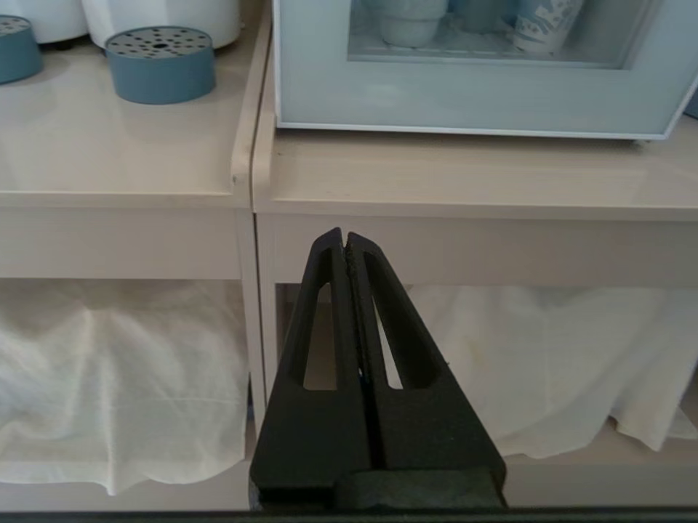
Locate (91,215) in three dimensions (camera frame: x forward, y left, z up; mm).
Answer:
(385, 221, 40)

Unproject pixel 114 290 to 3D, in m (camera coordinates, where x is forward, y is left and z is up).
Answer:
(0.646, 0.338, -0.041)

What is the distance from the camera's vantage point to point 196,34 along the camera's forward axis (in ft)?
1.786

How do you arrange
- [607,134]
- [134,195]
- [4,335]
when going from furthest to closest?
1. [4,335]
2. [607,134]
3. [134,195]

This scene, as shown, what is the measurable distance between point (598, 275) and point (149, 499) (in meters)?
0.717

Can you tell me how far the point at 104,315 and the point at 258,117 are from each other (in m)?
0.382

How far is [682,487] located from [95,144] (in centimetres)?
101.5

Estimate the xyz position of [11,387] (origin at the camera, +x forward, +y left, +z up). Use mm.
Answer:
(660, 510, -191)

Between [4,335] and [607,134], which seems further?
[4,335]

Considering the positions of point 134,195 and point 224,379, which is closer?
point 134,195

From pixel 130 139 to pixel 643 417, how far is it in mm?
840

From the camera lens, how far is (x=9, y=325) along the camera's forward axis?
61.8 centimetres

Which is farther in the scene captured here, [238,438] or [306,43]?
[238,438]

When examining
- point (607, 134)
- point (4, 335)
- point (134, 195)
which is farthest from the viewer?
point (4, 335)

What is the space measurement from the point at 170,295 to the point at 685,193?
0.612 m

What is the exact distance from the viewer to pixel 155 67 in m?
0.482

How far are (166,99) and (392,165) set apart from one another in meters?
0.263

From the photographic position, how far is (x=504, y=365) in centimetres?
71.3

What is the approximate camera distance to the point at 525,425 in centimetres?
74.9

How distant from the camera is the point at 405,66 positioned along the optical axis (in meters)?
0.427

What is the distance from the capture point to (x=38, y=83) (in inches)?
20.88

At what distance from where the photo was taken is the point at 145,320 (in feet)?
2.122

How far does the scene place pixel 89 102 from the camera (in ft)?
1.644
